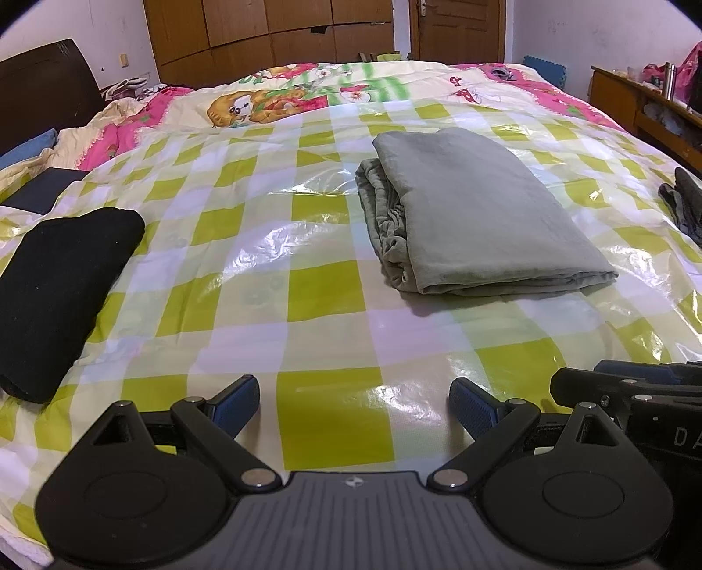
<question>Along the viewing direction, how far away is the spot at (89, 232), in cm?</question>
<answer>27.2 cm</answer>
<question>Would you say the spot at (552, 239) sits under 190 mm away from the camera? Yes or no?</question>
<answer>No</answer>
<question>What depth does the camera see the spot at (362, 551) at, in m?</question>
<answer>0.041 m</answer>
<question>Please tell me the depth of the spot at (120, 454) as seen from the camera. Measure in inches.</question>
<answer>2.2 in</answer>
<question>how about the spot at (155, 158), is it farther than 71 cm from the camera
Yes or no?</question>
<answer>No</answer>
